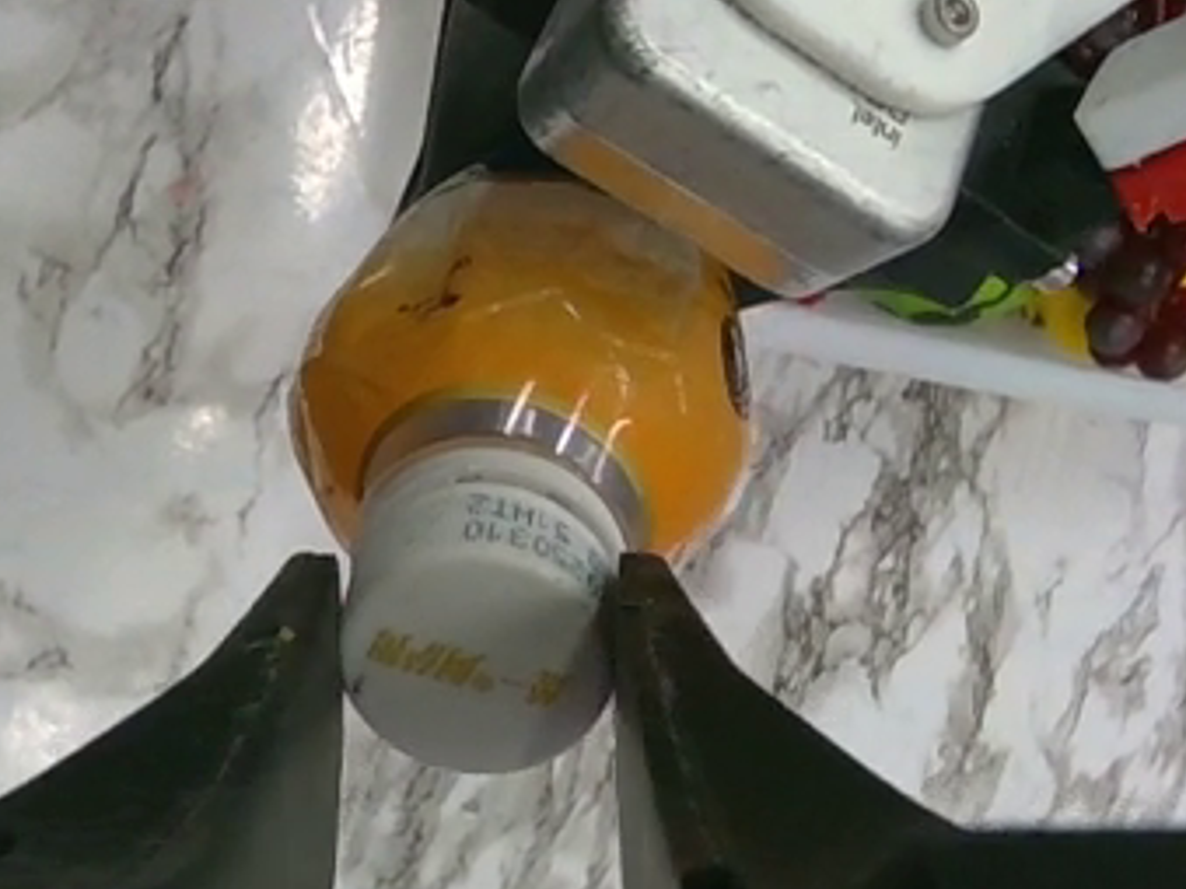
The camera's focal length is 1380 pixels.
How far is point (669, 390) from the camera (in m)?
0.167
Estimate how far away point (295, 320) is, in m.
0.455
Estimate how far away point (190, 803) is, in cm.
8.3
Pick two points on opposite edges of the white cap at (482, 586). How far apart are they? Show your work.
Physical size ≈ 3.5 cm
Edges: (468, 768), (493, 447)
Size in the image = √((493 - 468)² + (768 - 447)²) = 322 px
